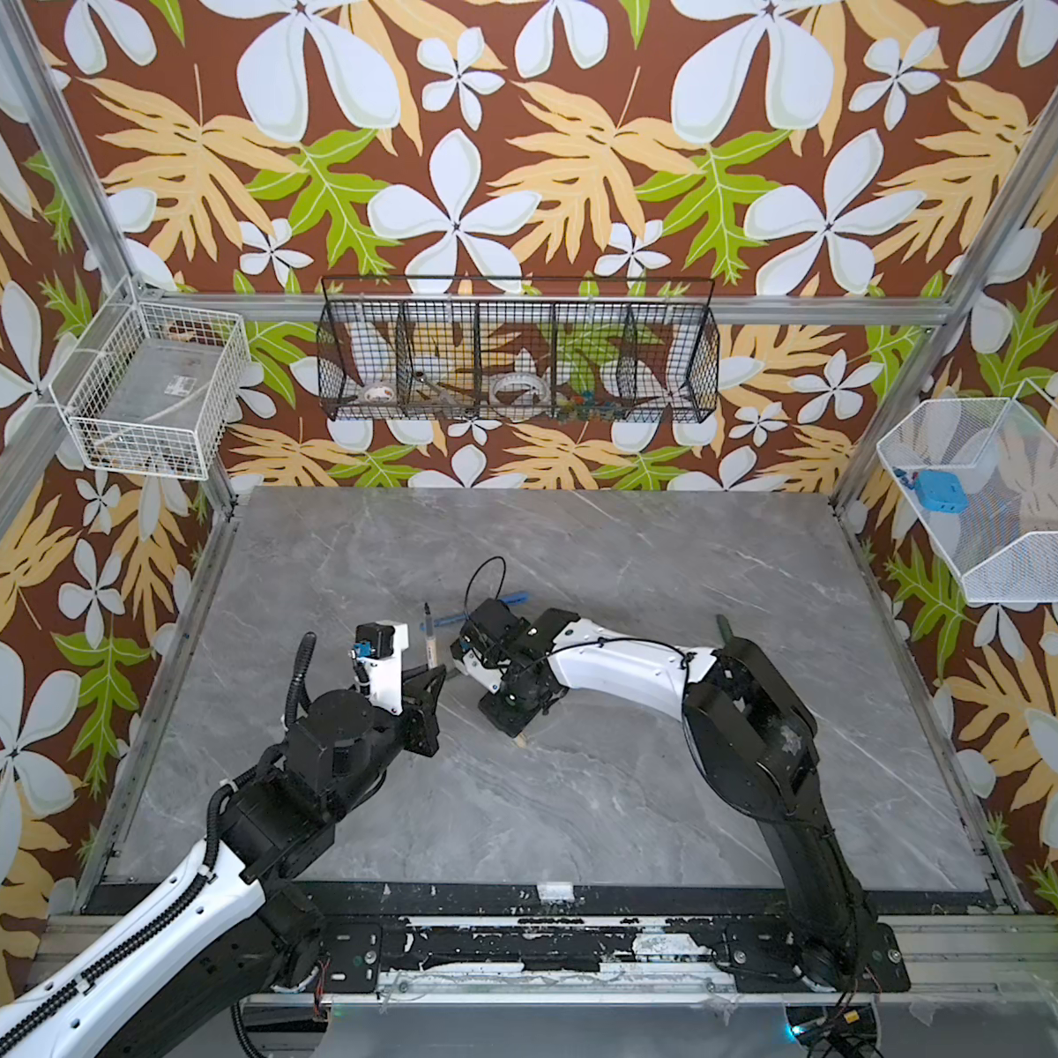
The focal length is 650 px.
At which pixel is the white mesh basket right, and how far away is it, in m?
(974, 471), 0.903 m
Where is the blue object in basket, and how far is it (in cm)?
(942, 491), 86.9 cm
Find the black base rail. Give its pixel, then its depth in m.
(376, 938), 0.766 m
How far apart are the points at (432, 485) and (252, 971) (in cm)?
82.8
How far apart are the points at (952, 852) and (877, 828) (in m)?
0.092
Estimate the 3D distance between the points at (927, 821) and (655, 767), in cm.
35.8
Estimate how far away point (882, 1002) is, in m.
0.729
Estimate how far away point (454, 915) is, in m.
0.804
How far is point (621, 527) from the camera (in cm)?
119.2
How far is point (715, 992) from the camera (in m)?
0.734
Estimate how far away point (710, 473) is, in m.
1.228
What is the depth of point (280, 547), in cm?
115.7
